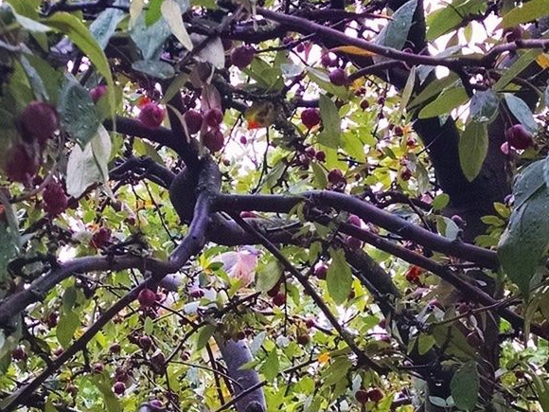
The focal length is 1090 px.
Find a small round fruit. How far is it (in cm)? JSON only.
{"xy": [39, 121], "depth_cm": 60.3}
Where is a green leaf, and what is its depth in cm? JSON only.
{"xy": [84, 45], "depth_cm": 58.8}
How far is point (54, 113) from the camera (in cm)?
61.0
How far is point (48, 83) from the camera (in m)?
0.602
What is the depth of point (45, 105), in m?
0.603
